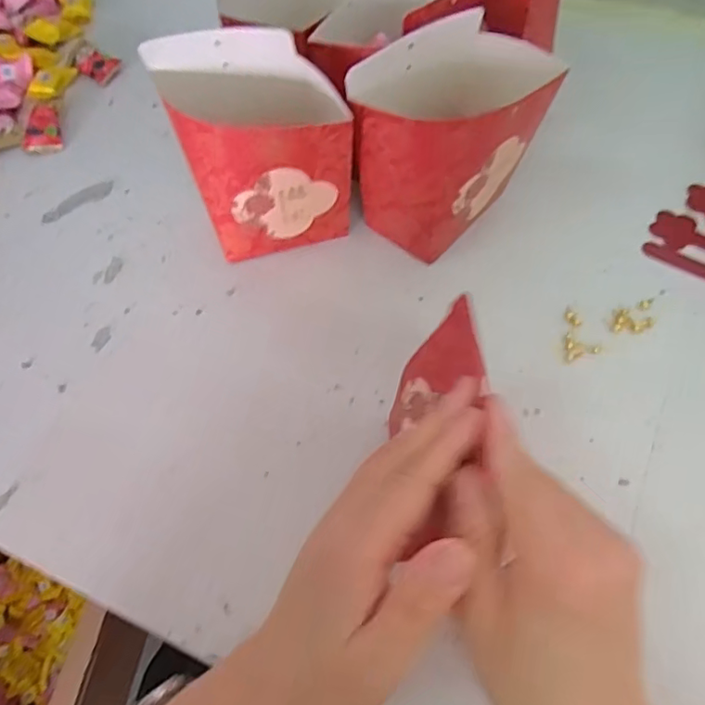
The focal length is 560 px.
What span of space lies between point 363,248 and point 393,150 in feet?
0.334

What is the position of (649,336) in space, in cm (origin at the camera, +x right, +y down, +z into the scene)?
(21.4, -1.2, 40.2)

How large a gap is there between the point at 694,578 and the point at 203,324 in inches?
14.44

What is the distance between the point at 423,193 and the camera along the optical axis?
385mm

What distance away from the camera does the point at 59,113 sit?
53.6 centimetres

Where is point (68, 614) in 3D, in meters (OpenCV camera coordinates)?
(-0.469, 0.432, 0.922)

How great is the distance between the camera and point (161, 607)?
0.335 metres

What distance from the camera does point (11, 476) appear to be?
0.378 meters

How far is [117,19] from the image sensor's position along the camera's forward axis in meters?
0.614

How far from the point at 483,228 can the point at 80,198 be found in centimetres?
35.2

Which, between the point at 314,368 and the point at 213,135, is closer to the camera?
the point at 213,135

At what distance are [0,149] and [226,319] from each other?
293 millimetres

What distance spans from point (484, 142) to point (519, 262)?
114 mm

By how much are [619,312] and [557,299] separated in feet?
0.145

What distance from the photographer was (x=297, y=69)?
0.366 m

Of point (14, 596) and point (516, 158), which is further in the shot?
point (14, 596)

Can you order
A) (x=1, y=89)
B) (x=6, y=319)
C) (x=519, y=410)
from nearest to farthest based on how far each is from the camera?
(x=519, y=410) < (x=6, y=319) < (x=1, y=89)

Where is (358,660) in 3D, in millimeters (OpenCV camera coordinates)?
(2, 110, 200)

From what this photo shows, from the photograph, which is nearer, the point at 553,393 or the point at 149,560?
the point at 149,560

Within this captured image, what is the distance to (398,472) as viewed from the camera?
0.233 meters

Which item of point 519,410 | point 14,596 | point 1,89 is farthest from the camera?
point 14,596

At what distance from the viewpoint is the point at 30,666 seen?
3.072ft

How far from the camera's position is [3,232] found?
479mm
